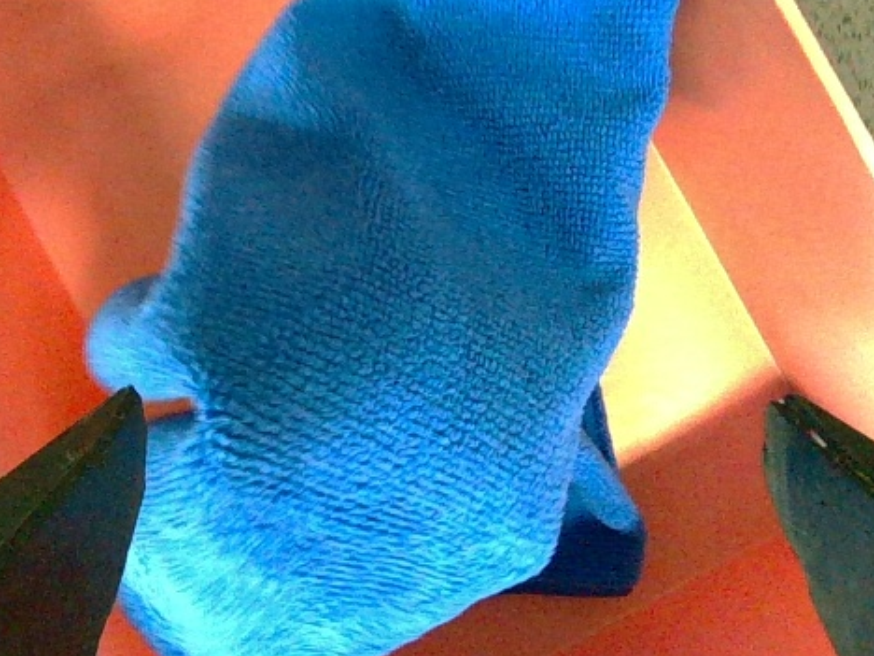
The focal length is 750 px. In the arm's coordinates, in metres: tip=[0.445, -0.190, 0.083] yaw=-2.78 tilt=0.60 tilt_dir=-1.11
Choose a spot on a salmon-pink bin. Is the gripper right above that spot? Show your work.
Salmon-pink bin: at (10, 70)
Where the gripper would land: (435, 375)
Offset right in the image ~ -0.171 m
Offset up in the image ~ 0.104 m
Image right, in the arm's axes = (cos(yaw), sin(yaw)) = (cos(-2.78), sin(-2.78)) = (-0.935, -0.354)
Image up, in the arm's axes = (-sin(yaw), cos(yaw)) = (0.354, -0.935)
Move = offset right * image right + offset up * image up = -0.171 * (-0.935, -0.354) + 0.104 * (0.354, -0.935) = (0.197, -0.037) m
Goal = tip + move = (0.445, -0.190) + (0.197, -0.037) = (0.642, -0.227) m
Length of the move = sqrt(0.197**2 + (-0.037)**2) = 0.200 m
Lined up (within 0.02 m)? 0.200 >= 0.02, so no
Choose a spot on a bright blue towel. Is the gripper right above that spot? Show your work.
Bright blue towel: at (419, 275)
Where the gripper would land: (435, 375)
Offset right in the image ~ -0.003 m
Offset up in the image ~ 0.019 m
Image right, in the arm's axes = (cos(yaw), sin(yaw)) = (cos(-2.78), sin(-2.78)) = (-0.935, -0.354)
Image up, in the arm's axes = (-sin(yaw), cos(yaw)) = (0.354, -0.935)
Move = offset right * image right + offset up * image up = -0.003 * (-0.935, -0.354) + 0.019 * (0.354, -0.935) = (0.010, -0.017) m
Goal = tip + move = (0.445, -0.190) + (0.010, -0.017) = (0.455, -0.207) m
Length of the move = sqrt(0.010**2 + (-0.017)**2) = 0.01972 m
Lined up (within 0.02 m)? 0.01972 < 0.02, so yes
